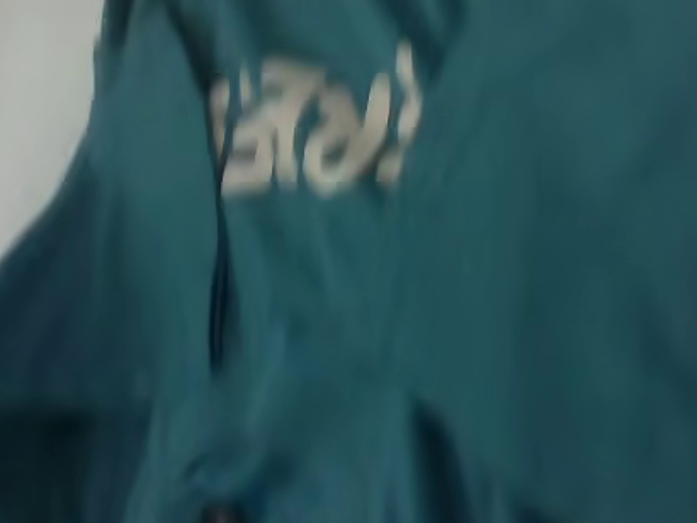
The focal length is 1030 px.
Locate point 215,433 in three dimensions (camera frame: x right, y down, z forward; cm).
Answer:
(-5.5, 7.1, 42.4)

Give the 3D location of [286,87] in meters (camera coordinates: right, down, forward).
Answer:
(-0.026, -0.073, 0.428)

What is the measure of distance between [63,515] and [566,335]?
0.312 m

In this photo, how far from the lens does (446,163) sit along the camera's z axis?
339 millimetres

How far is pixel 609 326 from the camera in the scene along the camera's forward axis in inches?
11.14

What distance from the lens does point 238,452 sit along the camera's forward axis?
404 mm

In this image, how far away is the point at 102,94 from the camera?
0.555m

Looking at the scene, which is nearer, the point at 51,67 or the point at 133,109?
the point at 133,109

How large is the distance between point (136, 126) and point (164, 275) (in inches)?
3.42

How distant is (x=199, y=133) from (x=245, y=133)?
1.10 inches

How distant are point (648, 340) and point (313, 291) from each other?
15.8 centimetres

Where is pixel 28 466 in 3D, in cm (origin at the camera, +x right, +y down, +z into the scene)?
(-15.9, 10.2, 51.4)

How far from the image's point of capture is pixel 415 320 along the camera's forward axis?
0.342 m

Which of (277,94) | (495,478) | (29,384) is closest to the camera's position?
(495,478)

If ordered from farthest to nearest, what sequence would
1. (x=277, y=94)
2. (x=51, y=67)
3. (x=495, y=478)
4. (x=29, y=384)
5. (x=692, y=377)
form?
(x=51, y=67) → (x=29, y=384) → (x=277, y=94) → (x=495, y=478) → (x=692, y=377)

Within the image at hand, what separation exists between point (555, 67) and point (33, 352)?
0.309 metres

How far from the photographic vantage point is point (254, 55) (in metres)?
0.452

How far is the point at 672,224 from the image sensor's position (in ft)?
0.901

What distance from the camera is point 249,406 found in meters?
0.409

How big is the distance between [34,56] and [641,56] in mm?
508

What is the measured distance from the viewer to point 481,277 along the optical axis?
0.318 m

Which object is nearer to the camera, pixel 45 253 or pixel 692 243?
pixel 692 243
